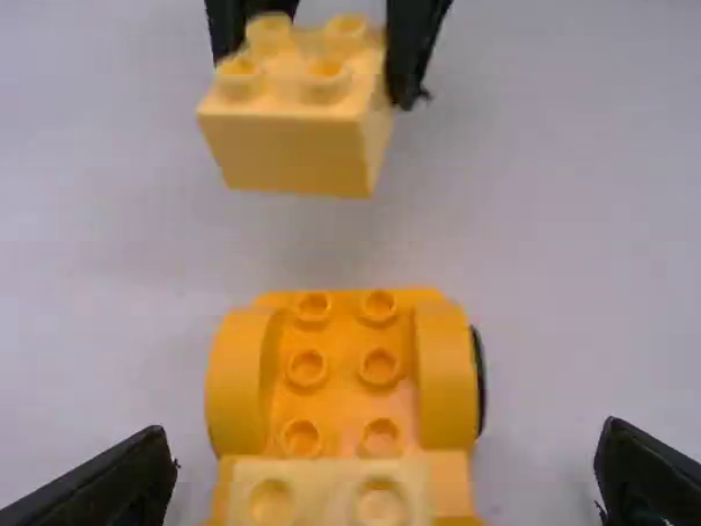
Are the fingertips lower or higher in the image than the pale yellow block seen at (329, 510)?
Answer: higher
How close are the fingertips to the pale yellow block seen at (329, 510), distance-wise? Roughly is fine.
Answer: approx. 3 cm
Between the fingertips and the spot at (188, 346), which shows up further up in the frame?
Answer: the spot at (188, 346)
